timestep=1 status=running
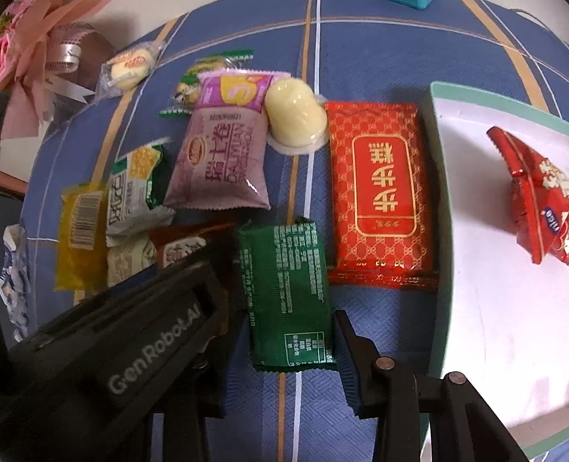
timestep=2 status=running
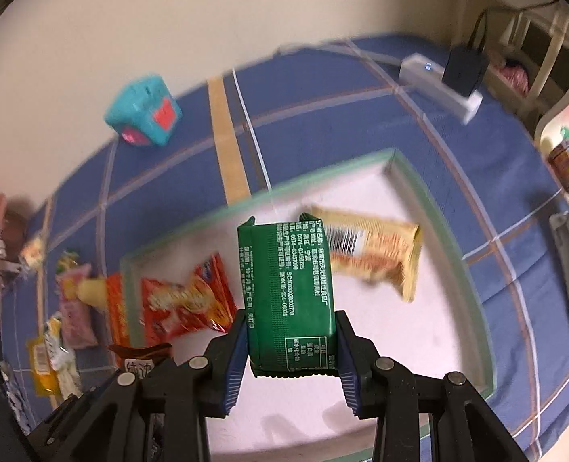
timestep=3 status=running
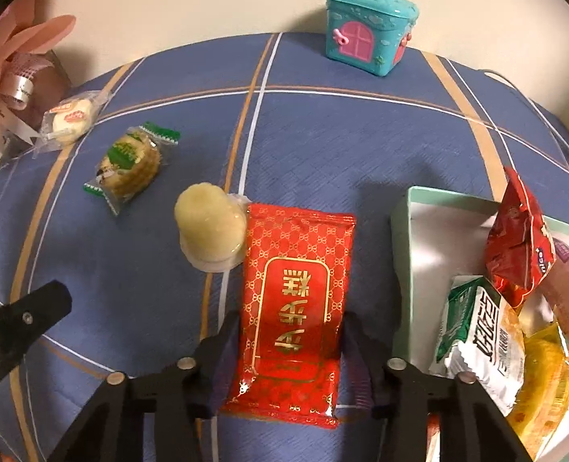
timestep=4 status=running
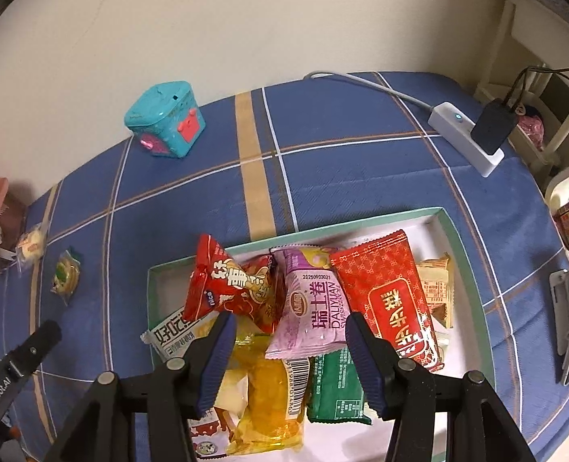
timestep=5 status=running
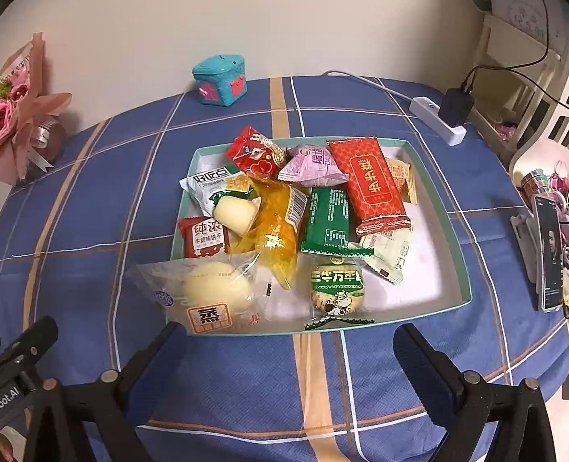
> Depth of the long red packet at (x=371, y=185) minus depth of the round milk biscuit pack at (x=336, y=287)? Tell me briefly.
0.036 metres behind.
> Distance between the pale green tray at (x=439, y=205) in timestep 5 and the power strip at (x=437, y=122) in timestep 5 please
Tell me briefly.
Close to 0.214 metres.
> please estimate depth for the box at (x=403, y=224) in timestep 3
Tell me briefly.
Its depth is about 0.115 metres.
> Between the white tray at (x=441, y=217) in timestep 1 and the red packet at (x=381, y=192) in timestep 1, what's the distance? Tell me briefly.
They're about 0.034 metres apart.
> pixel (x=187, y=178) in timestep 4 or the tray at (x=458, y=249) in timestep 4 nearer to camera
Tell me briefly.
the tray at (x=458, y=249) in timestep 4
